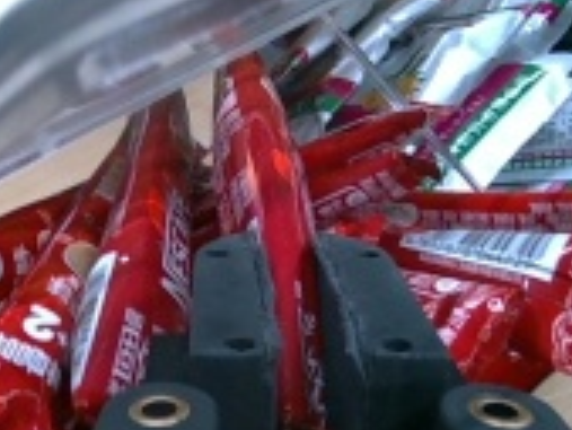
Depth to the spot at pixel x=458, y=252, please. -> Roughly 15.2 cm
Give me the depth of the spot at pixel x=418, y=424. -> Roughly 7.5 cm
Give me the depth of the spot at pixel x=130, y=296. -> Roughly 10.2 cm
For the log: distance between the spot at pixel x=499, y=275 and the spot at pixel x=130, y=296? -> Roughly 7.6 cm
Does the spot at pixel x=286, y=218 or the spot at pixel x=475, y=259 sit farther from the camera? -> The spot at pixel x=475, y=259
